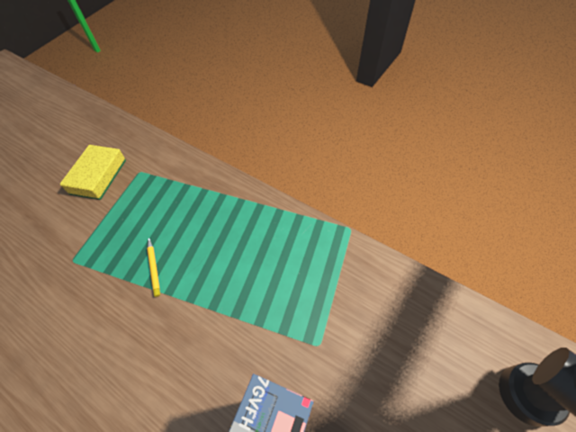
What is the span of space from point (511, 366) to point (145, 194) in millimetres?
699

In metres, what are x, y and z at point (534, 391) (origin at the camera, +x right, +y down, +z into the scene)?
(0.316, 0.225, 0.423)

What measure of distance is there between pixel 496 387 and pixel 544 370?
9.7 cm

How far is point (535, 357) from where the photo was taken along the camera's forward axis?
496 millimetres

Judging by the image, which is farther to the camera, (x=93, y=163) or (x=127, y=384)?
(x=93, y=163)

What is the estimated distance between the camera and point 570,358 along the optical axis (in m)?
0.374

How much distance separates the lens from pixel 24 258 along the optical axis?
23.76 inches

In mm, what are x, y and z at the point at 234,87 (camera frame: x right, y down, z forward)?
(-383, -917, 2356)

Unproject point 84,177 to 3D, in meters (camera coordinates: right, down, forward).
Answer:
(-0.409, -0.077, 0.661)

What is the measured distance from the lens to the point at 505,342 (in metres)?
0.509

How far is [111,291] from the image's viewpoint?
566 mm

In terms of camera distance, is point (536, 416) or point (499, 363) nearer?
point (536, 416)

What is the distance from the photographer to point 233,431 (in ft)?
0.896

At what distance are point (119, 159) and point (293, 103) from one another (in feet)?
5.655

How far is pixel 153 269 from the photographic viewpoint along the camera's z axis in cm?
57.5

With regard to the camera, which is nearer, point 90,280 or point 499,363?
point 499,363

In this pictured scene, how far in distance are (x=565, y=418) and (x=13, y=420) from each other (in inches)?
29.40

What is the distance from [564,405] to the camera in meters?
0.376

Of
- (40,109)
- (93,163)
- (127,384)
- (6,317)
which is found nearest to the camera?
(127,384)

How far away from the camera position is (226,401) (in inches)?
18.57

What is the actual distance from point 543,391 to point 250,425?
0.374 m

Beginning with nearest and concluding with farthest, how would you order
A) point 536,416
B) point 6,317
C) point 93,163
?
1. point 536,416
2. point 6,317
3. point 93,163

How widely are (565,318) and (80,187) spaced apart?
1.861 metres
